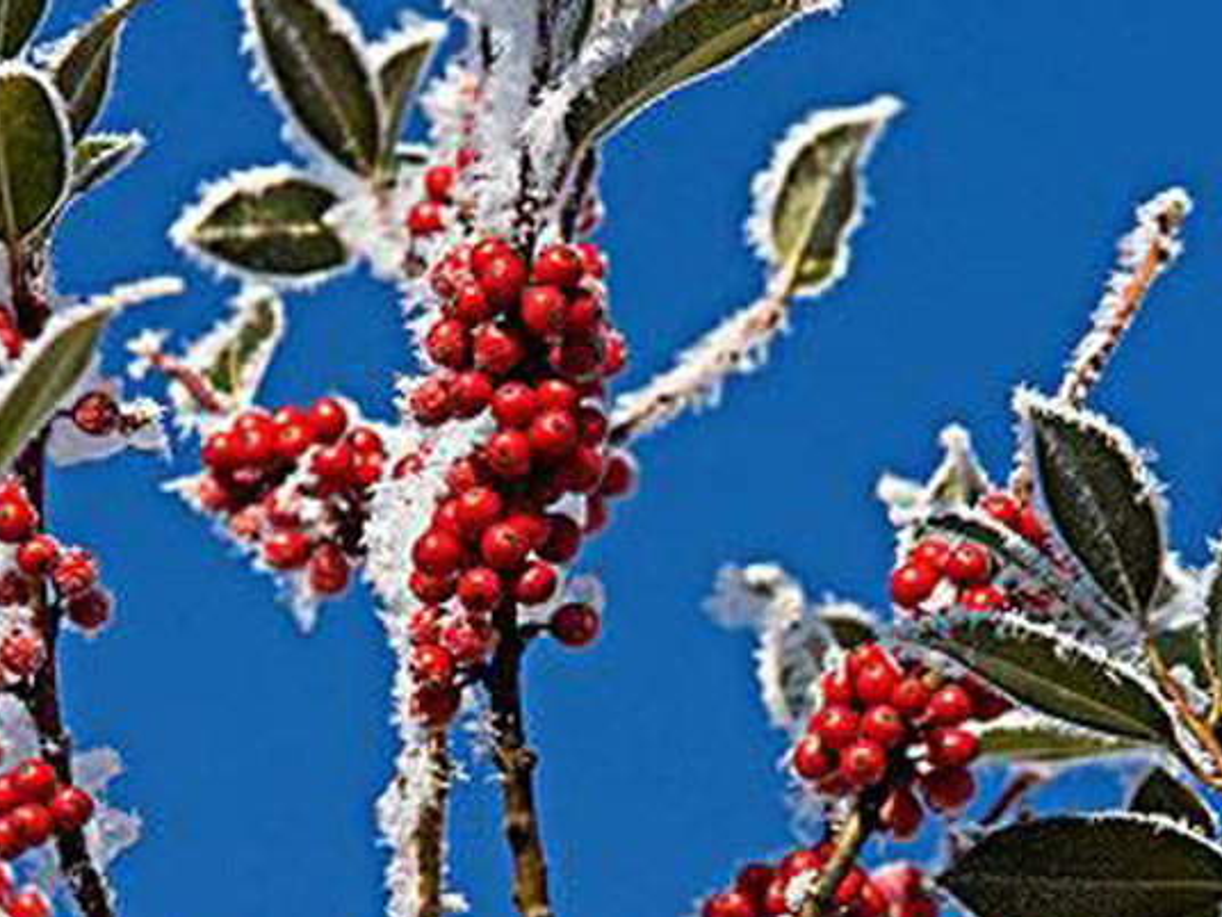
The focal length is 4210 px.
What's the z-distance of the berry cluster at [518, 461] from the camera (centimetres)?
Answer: The camera is 84 centimetres from the berry cluster at [518, 461].
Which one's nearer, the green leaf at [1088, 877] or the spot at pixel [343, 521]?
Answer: That would be the green leaf at [1088, 877].
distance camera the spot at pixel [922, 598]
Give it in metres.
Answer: I'd say 0.87 metres.
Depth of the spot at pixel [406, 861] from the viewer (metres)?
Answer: 0.99 metres.
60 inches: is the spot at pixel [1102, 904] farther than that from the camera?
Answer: no
